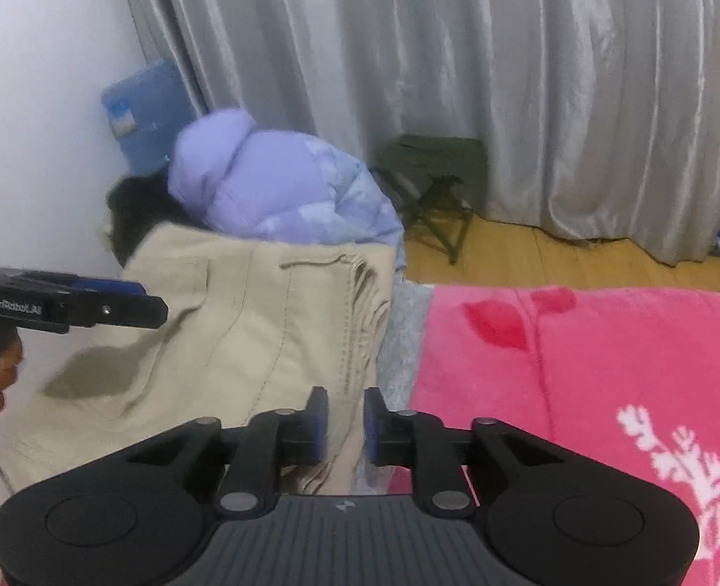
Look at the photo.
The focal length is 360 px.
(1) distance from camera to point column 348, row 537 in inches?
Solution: roughly 1.8 in
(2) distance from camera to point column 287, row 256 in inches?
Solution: roughly 7.6 in
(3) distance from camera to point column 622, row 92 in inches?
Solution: roughly 27.9 in
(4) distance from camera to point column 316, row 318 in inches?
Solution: roughly 6.6 in
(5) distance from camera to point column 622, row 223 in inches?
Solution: roughly 39.3 in
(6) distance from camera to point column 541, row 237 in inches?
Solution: roughly 42.5 in
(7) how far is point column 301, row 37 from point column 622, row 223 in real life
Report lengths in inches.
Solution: roughly 45.4 in
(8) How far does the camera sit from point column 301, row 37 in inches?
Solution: roughly 30.3 in
